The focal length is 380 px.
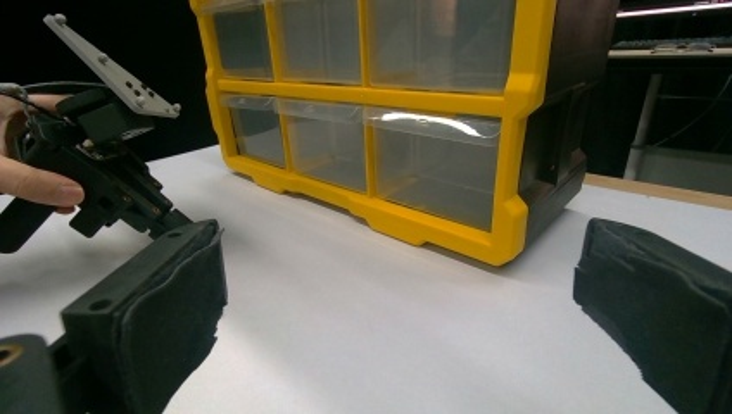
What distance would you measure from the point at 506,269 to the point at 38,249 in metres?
0.393

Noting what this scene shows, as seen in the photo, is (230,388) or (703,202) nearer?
(230,388)

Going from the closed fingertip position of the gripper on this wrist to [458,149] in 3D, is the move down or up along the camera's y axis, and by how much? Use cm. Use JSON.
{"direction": "up", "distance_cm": 4.7}

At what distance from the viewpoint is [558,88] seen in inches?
9.10

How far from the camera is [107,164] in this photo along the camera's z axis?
28.2 cm

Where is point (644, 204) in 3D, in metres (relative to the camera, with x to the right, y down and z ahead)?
(0.266, -0.002, 0.355)

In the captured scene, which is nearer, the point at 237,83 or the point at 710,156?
the point at 237,83

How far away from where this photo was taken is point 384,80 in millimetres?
282

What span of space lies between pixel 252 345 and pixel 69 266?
195 millimetres

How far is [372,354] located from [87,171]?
9.25 inches

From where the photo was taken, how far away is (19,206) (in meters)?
0.265

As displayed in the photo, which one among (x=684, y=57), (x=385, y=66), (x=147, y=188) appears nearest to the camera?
(x=385, y=66)

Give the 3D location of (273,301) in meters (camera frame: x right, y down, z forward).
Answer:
(-0.061, 0.063, 0.251)

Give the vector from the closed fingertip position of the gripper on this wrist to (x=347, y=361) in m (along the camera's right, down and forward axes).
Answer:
(-0.018, 0.076, 0.088)

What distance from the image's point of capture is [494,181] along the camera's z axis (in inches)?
9.86

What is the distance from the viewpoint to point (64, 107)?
25.5 cm

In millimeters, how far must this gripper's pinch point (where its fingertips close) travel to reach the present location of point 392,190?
209

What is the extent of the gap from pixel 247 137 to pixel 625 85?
1.211 metres

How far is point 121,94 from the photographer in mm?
252

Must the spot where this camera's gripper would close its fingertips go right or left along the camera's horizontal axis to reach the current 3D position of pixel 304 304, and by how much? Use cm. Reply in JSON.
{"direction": "left", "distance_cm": 4.9}

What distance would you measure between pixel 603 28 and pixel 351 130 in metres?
0.202

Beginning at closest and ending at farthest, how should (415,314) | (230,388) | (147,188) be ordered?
1. (230,388)
2. (415,314)
3. (147,188)

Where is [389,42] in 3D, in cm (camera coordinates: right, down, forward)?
(1.7, -11.8, 26.8)

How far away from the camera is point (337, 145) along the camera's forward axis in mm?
349

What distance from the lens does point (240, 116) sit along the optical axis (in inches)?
17.77

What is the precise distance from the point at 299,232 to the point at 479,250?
15.8cm

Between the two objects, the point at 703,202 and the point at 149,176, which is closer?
the point at 149,176
